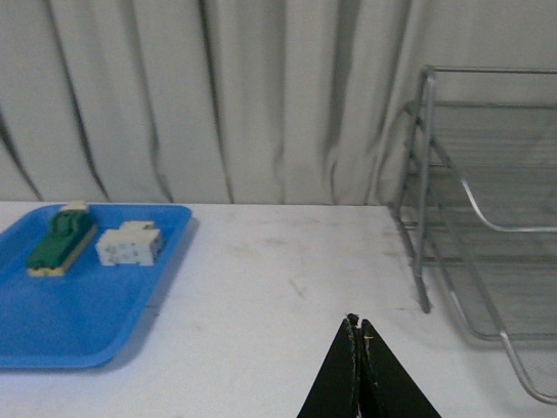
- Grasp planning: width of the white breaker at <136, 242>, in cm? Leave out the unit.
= 8.7
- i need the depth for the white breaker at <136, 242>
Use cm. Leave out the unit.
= 55.7
